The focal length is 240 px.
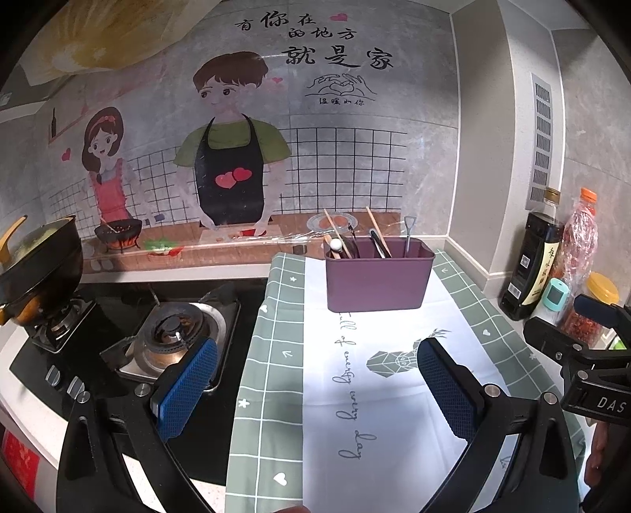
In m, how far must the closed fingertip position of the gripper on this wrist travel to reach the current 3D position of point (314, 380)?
0.211

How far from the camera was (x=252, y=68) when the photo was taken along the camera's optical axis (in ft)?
1.219

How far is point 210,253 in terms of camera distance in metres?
0.572

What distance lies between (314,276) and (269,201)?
198 millimetres

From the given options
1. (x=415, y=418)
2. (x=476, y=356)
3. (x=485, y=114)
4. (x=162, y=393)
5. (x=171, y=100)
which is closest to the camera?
(x=162, y=393)

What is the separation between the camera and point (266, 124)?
1.448ft

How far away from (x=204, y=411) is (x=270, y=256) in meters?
0.397

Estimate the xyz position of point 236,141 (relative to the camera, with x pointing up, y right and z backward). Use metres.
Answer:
(0.270, -0.173, -0.455)

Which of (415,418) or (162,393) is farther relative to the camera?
(415,418)

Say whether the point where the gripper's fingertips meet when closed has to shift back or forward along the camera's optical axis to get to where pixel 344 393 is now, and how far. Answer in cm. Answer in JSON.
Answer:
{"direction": "forward", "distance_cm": 15.4}

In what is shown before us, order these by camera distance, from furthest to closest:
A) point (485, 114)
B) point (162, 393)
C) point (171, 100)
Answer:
1. point (171, 100)
2. point (485, 114)
3. point (162, 393)

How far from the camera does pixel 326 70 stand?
0.384 m

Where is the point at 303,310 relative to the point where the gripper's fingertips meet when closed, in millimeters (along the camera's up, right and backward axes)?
(-45, -24, -304)

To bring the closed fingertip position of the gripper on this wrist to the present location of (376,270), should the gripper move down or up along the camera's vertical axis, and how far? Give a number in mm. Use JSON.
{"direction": "up", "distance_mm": 28}

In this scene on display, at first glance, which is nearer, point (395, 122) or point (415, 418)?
point (415, 418)

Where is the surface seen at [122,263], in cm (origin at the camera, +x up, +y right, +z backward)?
(0.9, -59.3, -56.6)

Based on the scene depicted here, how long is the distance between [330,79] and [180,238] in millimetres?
522

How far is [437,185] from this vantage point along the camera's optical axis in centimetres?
52.3

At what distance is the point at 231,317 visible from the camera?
401mm

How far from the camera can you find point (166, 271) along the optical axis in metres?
0.568

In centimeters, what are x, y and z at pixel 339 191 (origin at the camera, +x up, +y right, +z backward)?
(16.8, 5.2, -52.6)

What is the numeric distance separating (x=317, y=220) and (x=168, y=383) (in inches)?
20.23

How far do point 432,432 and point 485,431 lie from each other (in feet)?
0.817

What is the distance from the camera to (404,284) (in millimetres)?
400

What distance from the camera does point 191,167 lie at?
473 mm

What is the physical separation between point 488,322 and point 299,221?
18.11 inches

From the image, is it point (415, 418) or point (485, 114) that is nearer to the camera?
point (415, 418)
